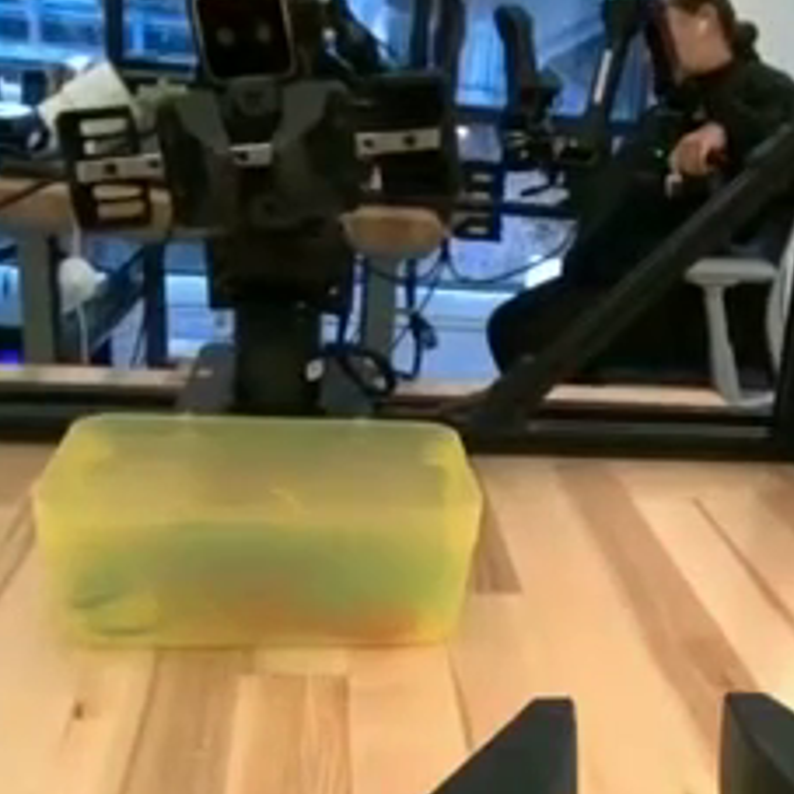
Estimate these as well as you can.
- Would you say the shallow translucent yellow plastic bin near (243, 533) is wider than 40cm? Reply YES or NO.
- NO
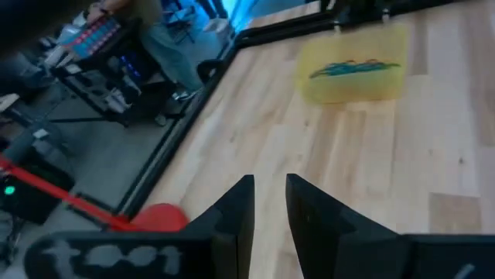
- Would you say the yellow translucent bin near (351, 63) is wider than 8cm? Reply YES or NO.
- YES
